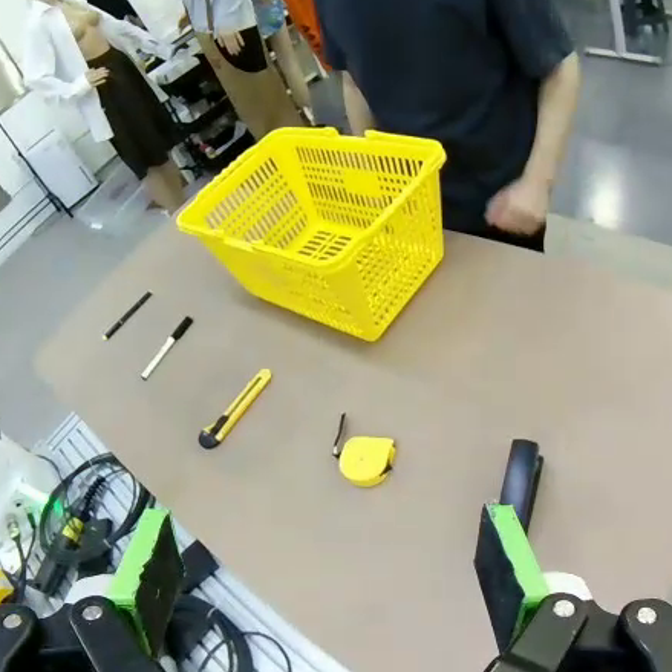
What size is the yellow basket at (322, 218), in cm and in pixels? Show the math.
Real size ≈ 32.0 cm
Edge pixels: (262, 298), (393, 134)
Apparent size = √((393 − 262)² + (298 − 134)²) = 210 px
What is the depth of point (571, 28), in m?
3.136
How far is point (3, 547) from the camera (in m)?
0.931
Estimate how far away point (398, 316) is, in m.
0.785
